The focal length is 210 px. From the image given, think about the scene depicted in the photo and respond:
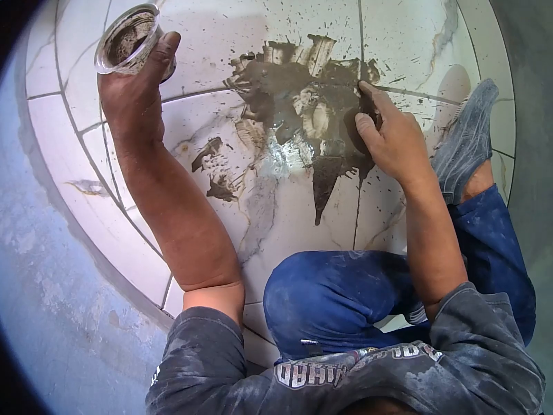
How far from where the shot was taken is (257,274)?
0.39 metres

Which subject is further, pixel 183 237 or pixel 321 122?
pixel 321 122

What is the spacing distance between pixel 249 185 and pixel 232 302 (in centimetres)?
16.7

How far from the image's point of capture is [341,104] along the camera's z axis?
0.887 ft

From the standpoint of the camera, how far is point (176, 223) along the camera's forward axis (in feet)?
0.71

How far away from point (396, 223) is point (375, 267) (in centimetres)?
11.1

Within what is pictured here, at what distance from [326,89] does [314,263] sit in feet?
0.80

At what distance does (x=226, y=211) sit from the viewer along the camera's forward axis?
0.32 meters

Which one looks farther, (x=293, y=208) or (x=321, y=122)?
(x=293, y=208)

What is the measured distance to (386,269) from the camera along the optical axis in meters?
0.37

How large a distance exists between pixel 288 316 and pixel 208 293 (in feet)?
0.36

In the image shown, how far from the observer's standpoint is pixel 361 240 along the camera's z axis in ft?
1.29

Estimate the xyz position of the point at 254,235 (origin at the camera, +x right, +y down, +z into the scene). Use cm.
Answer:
(-3.6, 4.5, 34.9)

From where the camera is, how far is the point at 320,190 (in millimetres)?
328

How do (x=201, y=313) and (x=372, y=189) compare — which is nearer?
(x=201, y=313)

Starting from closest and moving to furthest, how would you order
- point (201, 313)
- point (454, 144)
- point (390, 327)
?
point (201, 313) → point (454, 144) → point (390, 327)

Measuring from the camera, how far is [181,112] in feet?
0.81

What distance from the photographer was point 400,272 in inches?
15.50

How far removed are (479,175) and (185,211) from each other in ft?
1.45

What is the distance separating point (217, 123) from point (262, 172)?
0.10 meters

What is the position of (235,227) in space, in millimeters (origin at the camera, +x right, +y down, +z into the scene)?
(-66, 33, 338)

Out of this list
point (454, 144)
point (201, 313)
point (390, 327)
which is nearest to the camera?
point (201, 313)

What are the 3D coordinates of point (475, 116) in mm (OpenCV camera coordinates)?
(319, -154, 209)
